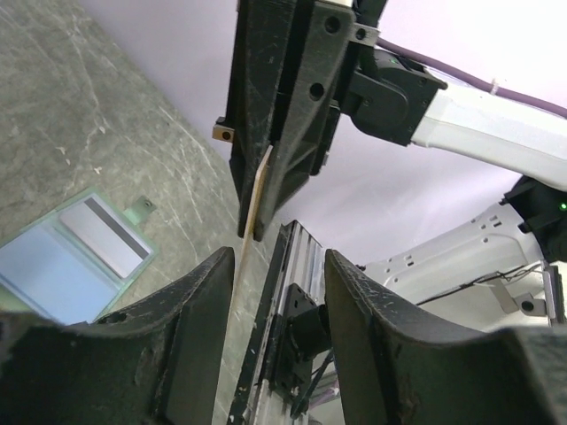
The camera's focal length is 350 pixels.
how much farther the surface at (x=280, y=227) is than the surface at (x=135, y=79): 121 millimeters
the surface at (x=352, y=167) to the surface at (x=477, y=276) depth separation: 290 millimeters
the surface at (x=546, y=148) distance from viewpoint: 300 millimeters
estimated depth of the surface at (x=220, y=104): 653 millimeters
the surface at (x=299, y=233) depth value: 741 millimeters
